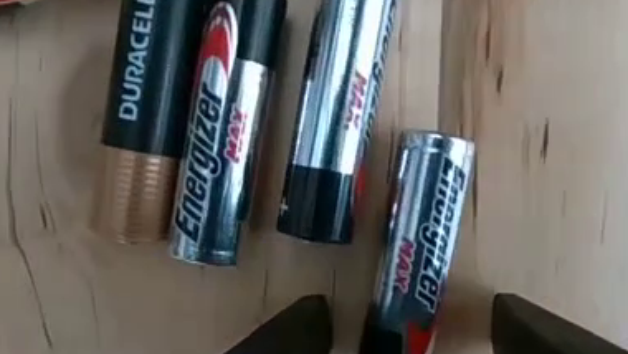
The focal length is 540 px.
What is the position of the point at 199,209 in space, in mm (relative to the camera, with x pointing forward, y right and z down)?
(91, -19, 6)

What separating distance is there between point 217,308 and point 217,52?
4.6 cm

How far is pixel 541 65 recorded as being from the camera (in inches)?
3.74

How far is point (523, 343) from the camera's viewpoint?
3.32 inches

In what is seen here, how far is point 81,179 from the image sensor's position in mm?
102

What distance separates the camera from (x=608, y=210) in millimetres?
94

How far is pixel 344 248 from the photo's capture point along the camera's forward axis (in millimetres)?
98

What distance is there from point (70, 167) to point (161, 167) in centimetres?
2.0

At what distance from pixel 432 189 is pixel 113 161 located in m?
0.053

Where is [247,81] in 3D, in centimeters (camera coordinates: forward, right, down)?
(9.1, -1.1, -1.5)

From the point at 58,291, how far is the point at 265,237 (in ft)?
0.130

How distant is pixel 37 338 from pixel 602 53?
116 mm

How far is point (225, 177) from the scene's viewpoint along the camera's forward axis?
0.299 ft

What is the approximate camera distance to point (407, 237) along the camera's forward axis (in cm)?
9.0

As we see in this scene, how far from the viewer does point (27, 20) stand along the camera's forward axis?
0.102m

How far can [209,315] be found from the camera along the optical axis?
3.96 inches

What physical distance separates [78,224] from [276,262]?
3.7 centimetres

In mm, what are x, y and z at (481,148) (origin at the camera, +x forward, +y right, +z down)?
(96, 31, -5)
